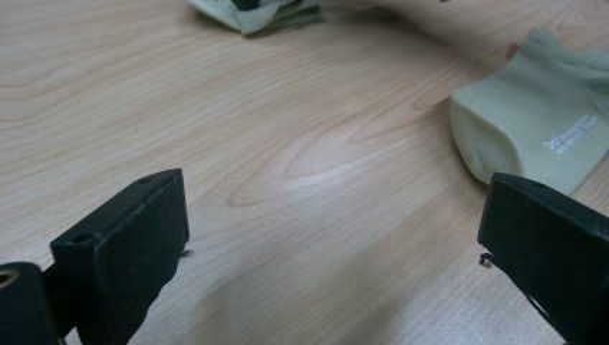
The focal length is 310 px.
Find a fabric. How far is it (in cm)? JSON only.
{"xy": [260, 17], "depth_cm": 19.9}
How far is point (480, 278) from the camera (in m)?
0.123
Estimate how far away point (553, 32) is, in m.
0.252
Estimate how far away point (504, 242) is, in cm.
8.1
